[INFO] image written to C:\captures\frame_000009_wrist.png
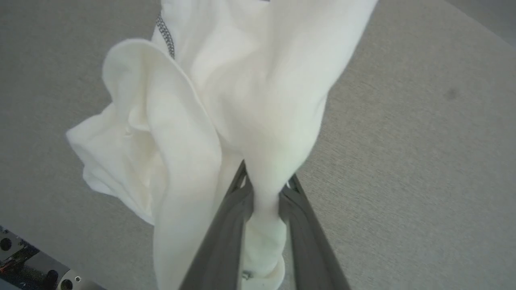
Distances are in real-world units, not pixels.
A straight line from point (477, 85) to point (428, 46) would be 7.5 centimetres long.
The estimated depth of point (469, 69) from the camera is 21.5 centimetres.
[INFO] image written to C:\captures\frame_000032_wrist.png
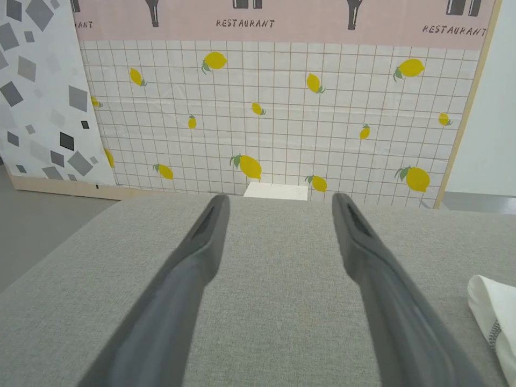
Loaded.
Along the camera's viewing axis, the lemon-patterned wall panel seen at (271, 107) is 88.1 centimetres out.
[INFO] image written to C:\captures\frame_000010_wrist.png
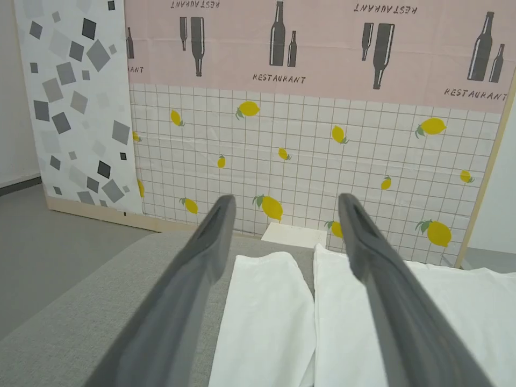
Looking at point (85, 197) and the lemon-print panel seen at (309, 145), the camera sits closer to the lemon-print panel seen at (309, 145).
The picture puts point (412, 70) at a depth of 75.0 centimetres.
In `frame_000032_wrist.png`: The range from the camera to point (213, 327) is 23.7 centimetres.
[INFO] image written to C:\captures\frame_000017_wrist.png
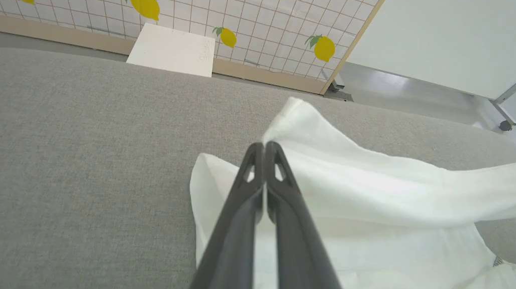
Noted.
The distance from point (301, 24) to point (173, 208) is 76.2 centimetres.
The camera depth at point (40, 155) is 21.5 centimetres.
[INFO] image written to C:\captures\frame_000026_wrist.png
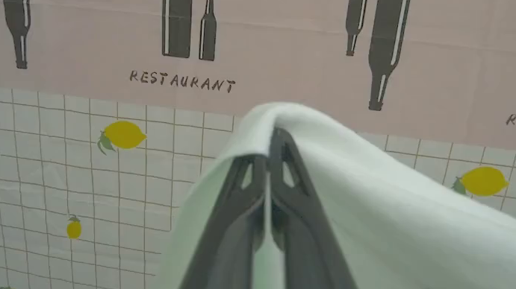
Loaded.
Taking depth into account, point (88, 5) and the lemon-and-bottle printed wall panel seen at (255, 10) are 27.5 centimetres apart.
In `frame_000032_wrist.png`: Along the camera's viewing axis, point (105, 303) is 26.9 centimetres out.
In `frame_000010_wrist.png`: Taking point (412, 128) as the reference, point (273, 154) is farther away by 15.8 centimetres.
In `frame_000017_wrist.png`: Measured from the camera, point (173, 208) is 21.8 centimetres away.
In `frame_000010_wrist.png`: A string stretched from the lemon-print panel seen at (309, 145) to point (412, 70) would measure 38.5 centimetres.
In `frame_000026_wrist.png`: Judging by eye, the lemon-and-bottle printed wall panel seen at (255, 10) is 55.4 centimetres from the camera.
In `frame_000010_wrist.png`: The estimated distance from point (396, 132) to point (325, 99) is 25.2 centimetres.
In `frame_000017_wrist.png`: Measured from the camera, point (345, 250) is 22.6 centimetres away.
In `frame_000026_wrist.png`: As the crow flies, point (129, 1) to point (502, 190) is 67.2 centimetres.
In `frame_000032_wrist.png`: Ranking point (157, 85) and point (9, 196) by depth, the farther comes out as point (9, 196).
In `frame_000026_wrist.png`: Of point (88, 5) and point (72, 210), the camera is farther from point (72, 210).
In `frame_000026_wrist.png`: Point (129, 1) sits 56.9 centimetres from the camera.
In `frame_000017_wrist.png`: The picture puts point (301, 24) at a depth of 79.2 centimetres.
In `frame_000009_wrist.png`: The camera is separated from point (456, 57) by 21.5 centimetres.
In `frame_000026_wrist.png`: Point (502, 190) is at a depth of 59.6 centimetres.
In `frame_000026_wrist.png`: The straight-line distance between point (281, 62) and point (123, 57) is 26.3 centimetres.
